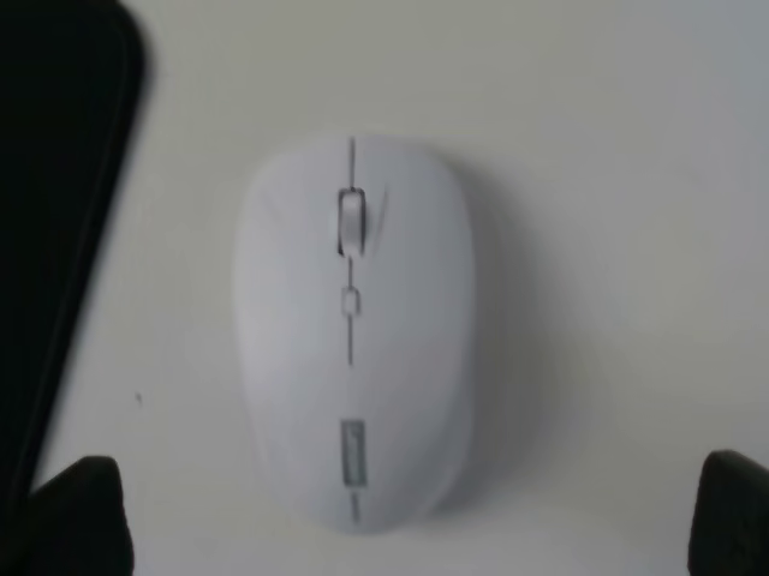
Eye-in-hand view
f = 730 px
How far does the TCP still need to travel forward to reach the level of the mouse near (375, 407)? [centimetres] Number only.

6.3

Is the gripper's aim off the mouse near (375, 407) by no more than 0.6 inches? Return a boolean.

False

